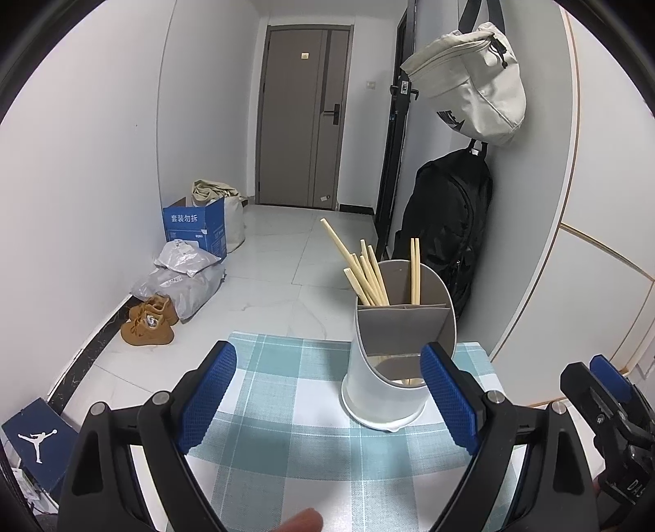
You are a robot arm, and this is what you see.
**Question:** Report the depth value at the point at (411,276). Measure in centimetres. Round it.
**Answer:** approx. 27 centimetres

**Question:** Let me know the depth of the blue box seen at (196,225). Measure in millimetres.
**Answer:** approx. 1169 millimetres

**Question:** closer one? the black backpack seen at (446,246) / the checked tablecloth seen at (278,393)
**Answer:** the checked tablecloth

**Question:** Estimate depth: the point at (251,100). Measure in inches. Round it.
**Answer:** approx. 77 inches

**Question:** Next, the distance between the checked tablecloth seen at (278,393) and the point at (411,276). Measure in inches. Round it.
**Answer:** approx. 9 inches

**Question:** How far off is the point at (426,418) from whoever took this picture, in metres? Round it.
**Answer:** approx. 0.28 metres

